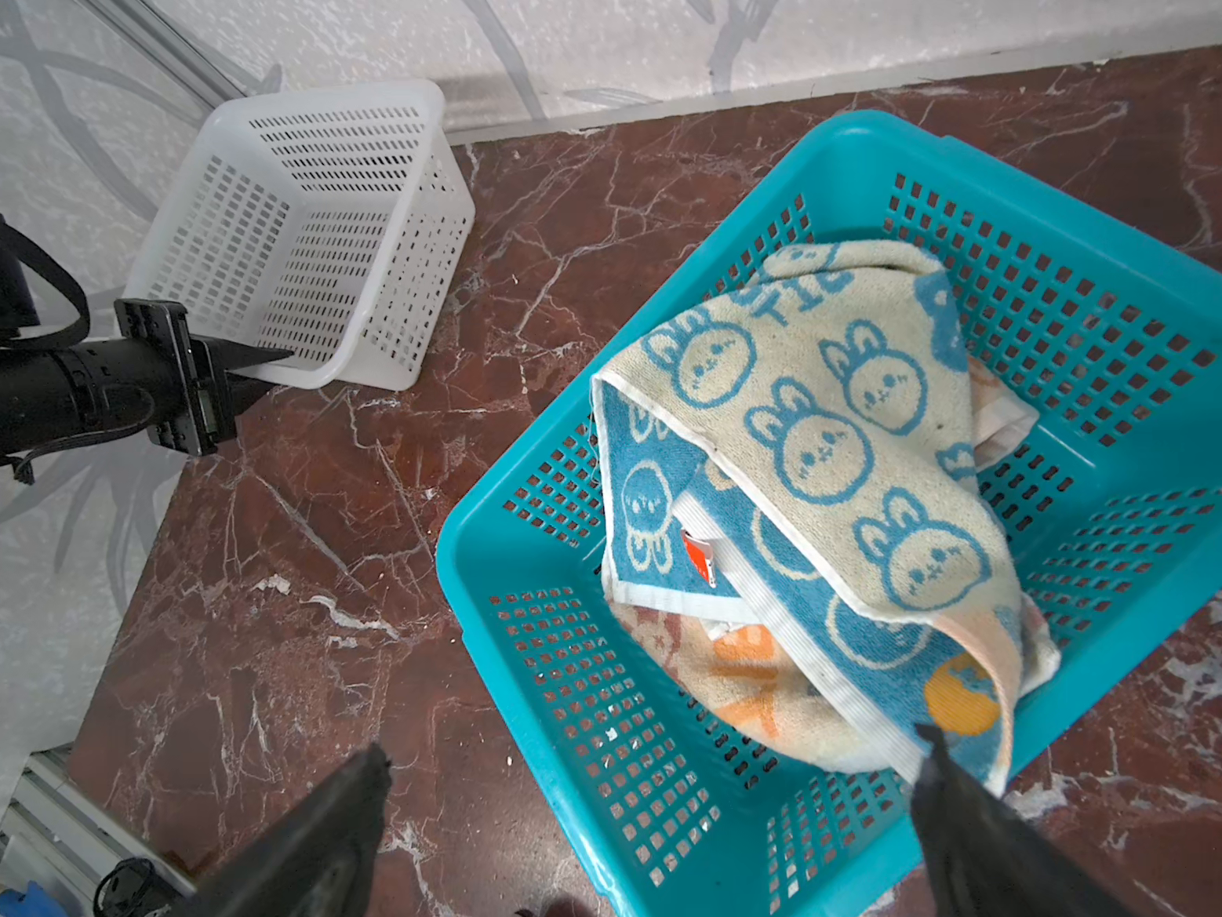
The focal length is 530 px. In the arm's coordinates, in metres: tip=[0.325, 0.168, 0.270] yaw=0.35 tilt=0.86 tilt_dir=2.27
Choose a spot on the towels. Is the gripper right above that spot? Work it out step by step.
Towels: at (805, 456)
Where the gripper would land: (787, 701)
Offset right in the picture: about 0.025 m
Offset up in the picture: about 0.112 m
Picture right, in the arm's axes = (cos(yaw), sin(yaw)) = (cos(0.35), sin(0.35)) = (0.939, 0.343)
Picture up, in the arm's axes = (-sin(yaw), cos(yaw)) = (-0.343, 0.939)
Move = offset right * picture right + offset up * picture up = 0.025 * (0.939, 0.343) + 0.112 * (-0.343, 0.939) = (-0.015, 0.114) m
Goal = tip + move = (0.325, 0.168) + (-0.015, 0.114) = (0.310, 0.282) m
Length of the move = sqrt((-0.015)^2 + 0.114^2) = 0.115 m
Lined up (within 0.02 m)? 0.115 >= 0.02, so no
